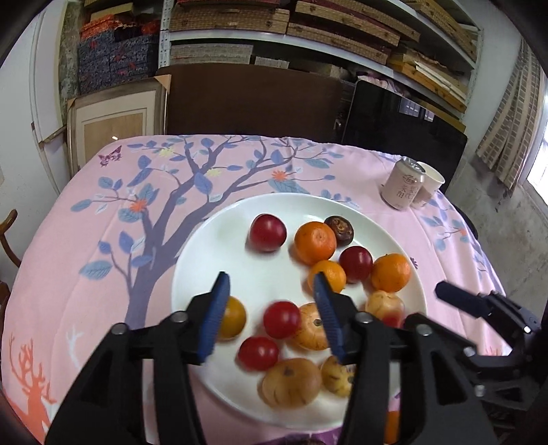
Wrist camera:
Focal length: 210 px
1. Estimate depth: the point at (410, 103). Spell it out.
seventy-seven centimetres
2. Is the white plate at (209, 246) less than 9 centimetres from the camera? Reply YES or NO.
NO
